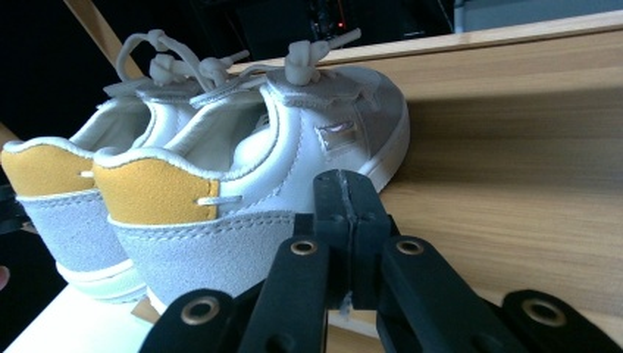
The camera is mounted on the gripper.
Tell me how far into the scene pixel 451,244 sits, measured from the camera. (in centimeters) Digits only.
12.0
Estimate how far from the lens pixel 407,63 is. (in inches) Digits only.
9.3
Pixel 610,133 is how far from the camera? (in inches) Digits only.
5.4
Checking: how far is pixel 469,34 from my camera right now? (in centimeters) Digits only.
23.5
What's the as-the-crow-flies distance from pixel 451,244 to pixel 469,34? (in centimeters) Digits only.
18.5
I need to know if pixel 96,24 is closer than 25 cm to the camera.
No
